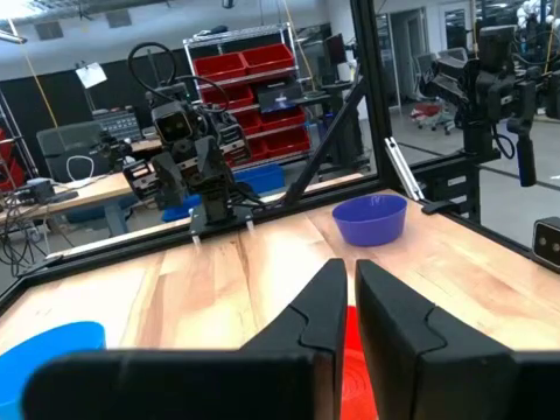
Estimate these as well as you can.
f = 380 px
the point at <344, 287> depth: 0.09 m
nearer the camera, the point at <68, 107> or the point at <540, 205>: the point at <540, 205>
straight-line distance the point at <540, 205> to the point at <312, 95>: 2.34 m
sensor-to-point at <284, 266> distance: 0.57 m
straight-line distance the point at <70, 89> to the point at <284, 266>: 3.88 m
